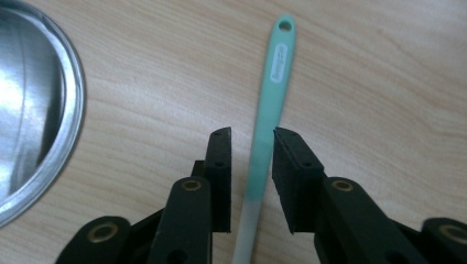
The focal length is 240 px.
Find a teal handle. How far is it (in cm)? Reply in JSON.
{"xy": [281, 48], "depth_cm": 13.8}
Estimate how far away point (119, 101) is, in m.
0.138
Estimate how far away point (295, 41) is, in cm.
14.2
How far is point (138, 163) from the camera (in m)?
0.131
